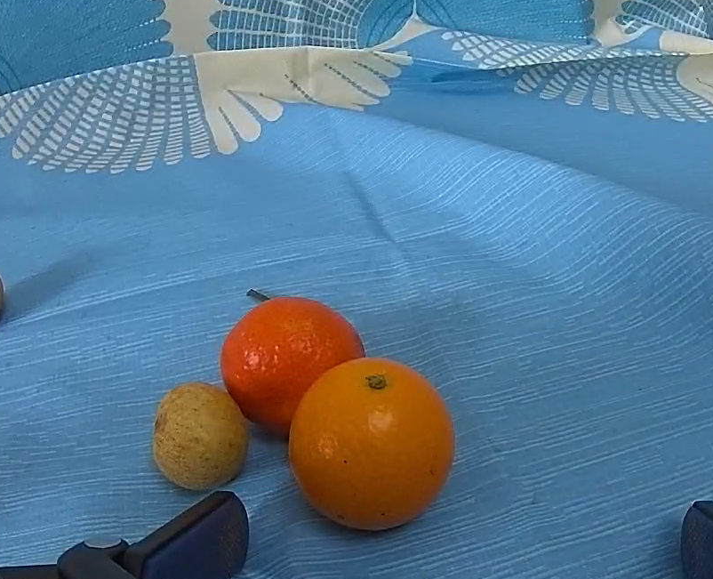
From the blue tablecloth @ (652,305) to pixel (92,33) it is 372mm.
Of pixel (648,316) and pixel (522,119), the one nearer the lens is pixel (648,316).
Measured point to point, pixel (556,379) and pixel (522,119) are 196mm apart.
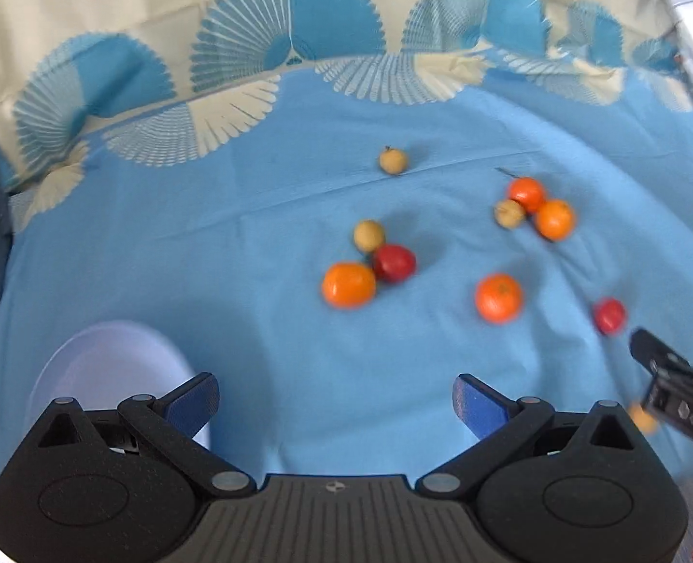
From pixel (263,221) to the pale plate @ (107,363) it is 192mm.
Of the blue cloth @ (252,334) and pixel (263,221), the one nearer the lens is the blue cloth @ (252,334).
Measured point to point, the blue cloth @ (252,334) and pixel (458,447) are 174mm apart.
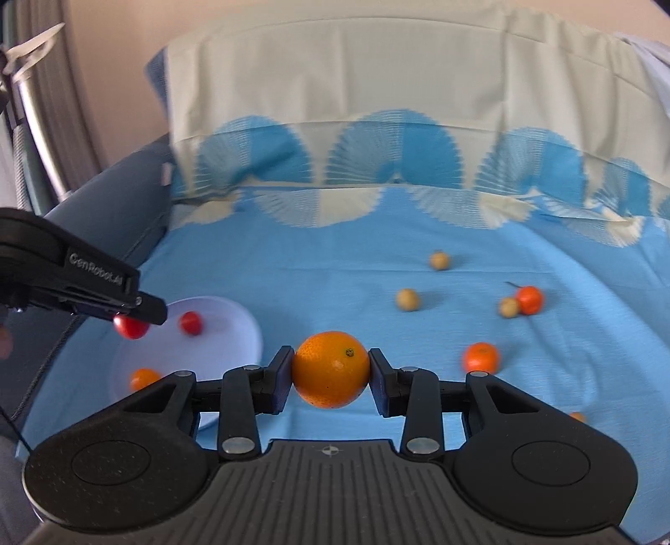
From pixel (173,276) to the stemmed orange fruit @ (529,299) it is 519mm.
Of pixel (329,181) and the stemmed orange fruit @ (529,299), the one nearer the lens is the stemmed orange fruit @ (529,299).
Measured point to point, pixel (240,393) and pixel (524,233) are 510mm apart.
